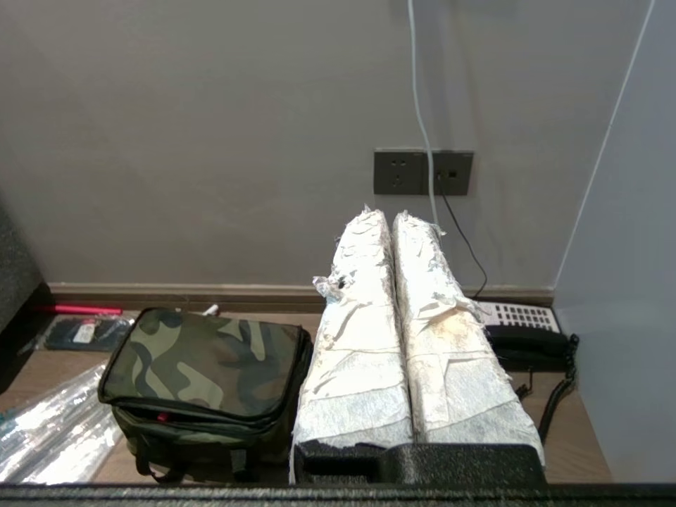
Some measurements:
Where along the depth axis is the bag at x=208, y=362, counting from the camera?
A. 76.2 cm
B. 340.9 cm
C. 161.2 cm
A. 76.2 cm
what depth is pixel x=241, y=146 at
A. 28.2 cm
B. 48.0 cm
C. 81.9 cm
C. 81.9 cm
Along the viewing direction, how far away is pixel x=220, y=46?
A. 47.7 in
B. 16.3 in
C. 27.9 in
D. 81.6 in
C. 27.9 in
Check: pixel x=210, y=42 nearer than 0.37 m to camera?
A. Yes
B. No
B. No
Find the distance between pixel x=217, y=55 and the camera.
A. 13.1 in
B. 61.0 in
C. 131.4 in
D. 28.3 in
D. 28.3 in
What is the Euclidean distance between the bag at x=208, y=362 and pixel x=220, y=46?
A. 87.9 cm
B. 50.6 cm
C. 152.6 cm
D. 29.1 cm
B. 50.6 cm
